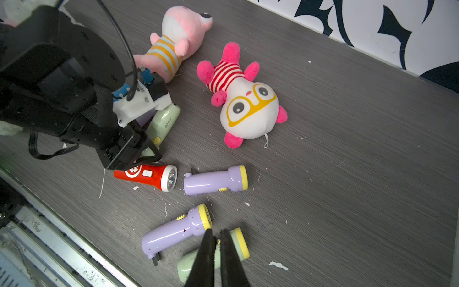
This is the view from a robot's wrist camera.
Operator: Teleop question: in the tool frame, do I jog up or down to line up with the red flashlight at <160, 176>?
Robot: down
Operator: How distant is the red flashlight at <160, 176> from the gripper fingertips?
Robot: 226 mm
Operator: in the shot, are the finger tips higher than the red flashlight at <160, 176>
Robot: no
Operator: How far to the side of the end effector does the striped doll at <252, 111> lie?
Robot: right: 54 mm
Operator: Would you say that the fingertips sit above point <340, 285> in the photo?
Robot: yes
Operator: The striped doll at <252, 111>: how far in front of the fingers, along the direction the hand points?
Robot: 223 mm
